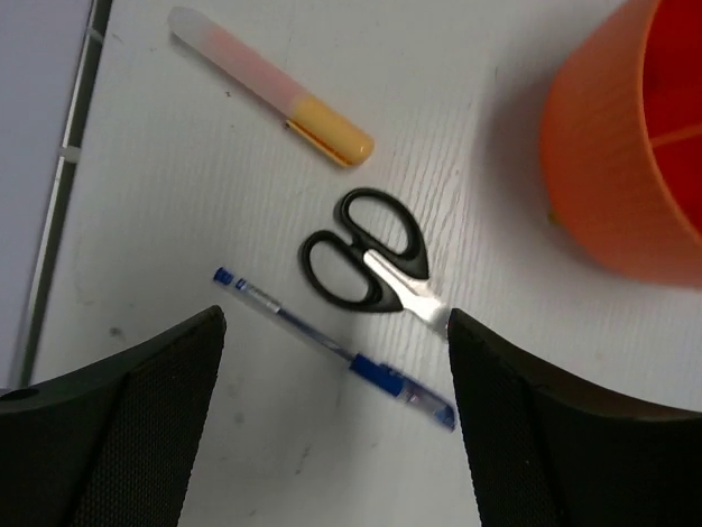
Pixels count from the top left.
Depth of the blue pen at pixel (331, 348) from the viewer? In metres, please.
The camera is 0.232 m from the blue pen at pixel (331, 348).
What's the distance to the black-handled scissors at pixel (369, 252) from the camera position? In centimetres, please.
About 23.0 cm from the camera.
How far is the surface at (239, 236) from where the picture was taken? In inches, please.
The camera is 9.1 in from the surface at (239, 236).
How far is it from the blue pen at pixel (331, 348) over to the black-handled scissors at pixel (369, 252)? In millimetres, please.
Best guess: 54 mm.
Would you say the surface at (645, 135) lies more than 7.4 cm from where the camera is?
yes
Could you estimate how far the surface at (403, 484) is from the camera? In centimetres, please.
Its depth is about 23.4 cm.
